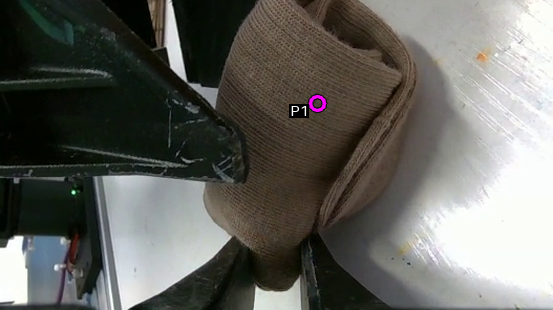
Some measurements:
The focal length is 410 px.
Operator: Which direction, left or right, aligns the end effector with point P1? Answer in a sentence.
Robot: The lateral correction needed for point P1 is to the right.
